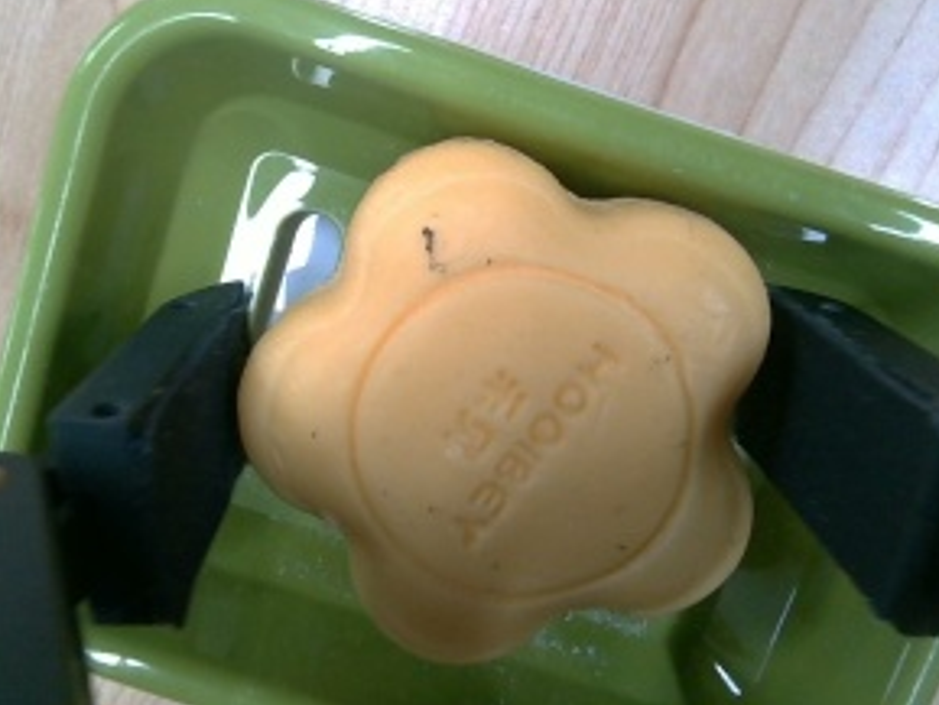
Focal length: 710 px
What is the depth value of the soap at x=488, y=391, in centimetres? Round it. Approximately 7cm.
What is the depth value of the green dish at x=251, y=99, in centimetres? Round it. Approximately 10cm.
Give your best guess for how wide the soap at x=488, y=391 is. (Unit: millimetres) Best guess: 56mm.
